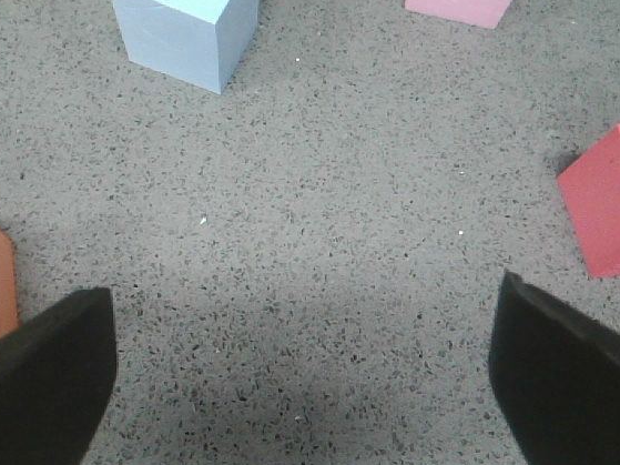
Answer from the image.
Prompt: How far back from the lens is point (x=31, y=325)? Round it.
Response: The depth is 8 centimetres.

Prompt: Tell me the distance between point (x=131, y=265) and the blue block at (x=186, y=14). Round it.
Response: Estimated: 13 centimetres.

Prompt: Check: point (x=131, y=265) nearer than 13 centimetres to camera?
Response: no

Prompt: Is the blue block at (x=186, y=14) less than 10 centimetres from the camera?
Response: no

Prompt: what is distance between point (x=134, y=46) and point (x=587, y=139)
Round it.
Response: I get 28 centimetres.

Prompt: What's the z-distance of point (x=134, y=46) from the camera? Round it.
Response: Depth: 31 centimetres.

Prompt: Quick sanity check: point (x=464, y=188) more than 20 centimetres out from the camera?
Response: yes

